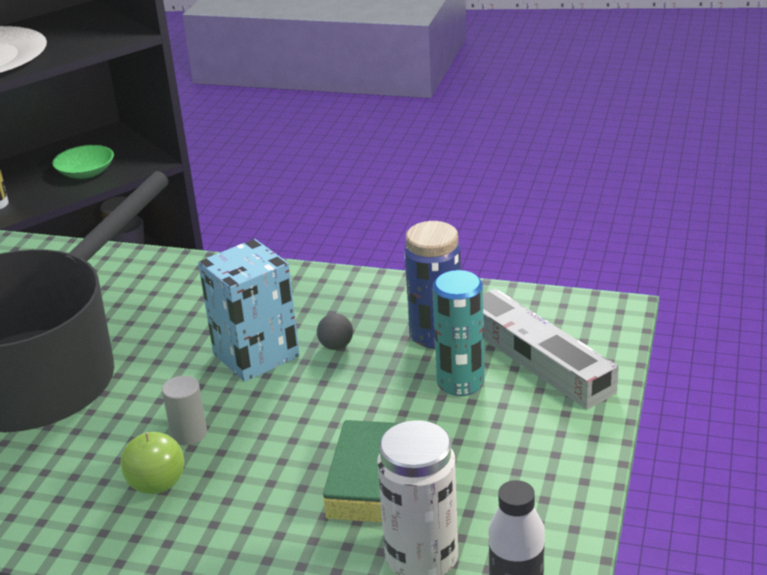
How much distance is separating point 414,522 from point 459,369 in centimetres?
27.8

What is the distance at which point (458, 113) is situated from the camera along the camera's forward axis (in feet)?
12.89

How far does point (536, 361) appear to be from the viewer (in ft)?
4.42

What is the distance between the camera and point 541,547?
3.349 feet

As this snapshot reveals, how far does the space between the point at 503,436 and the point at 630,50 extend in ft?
10.66

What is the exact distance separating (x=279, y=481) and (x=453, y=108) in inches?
112.42

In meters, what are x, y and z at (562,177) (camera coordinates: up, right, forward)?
(0.316, 0.515, 3.519)

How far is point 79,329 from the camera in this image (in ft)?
4.32

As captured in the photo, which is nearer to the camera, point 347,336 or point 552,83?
point 347,336

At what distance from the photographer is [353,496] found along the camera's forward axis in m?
1.16

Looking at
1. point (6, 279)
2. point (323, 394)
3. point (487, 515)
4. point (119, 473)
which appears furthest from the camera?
point (6, 279)

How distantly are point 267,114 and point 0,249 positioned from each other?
240.1 centimetres

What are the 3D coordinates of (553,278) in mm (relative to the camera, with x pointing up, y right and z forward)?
(24, 429, 3073)

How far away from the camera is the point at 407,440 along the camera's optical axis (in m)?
1.06

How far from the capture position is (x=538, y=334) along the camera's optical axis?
136.2 centimetres

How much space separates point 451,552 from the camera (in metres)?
1.10

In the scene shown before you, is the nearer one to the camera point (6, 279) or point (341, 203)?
point (6, 279)
